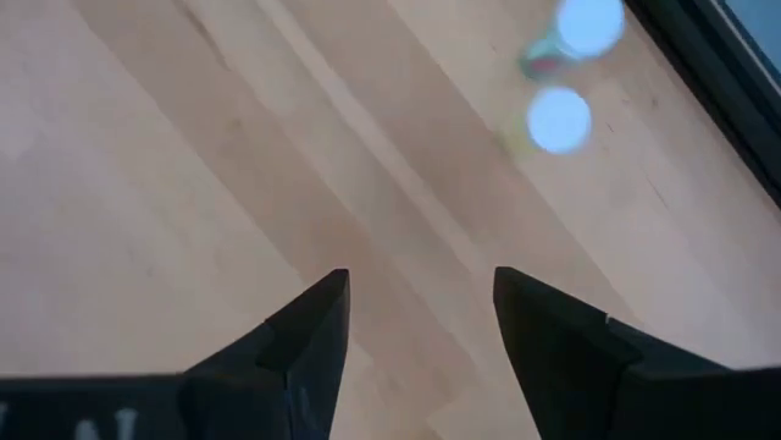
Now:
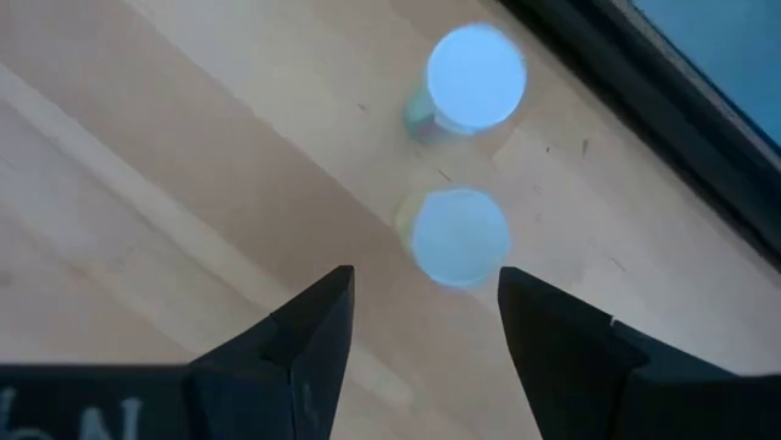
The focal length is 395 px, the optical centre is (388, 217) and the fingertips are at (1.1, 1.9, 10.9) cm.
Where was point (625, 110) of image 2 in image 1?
[689, 72]
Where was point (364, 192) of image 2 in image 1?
[481, 106]
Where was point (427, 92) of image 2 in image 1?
[554, 30]
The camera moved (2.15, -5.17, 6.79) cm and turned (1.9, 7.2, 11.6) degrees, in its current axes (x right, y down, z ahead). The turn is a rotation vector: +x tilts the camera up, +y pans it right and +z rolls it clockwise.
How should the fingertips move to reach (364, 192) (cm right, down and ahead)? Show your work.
Same point in image 1: (481, 106)
Lens distortion: small
With the camera's turn undone = (481, 106) rotated by (-1.9, -7.2, -11.6) degrees = (408, 111)
Disparity in y = 111 - 192 = -81 px
Pixels from centre = 111 - 217 = -106 px
Depth = (focal length × move down - pixels from centre × move ahead) / disparity = (395 × (-5.17) - (-106) × 6.79) / (-81) = (-2042.15 - (-719.74)) / (-81) = -1322.41 / (-81) = 16.3 cm
Right of the camera = (x - centre x) × depth / focal length = (364 - 388) × 16.3 / 395 = -1.0 cm
Down from the camera = (y - centre y) × depth / focal length = (192 - 217) × 16.3 / 395 = -1.0 cm
Offset = (right, down, depth) - fingertips = (-1.0, -1.0, 16.3) - (1.1, 1.9, 10.9) = (-2.1, -2.9, 5.4) cm
Would closing now pinch that exact spot? no
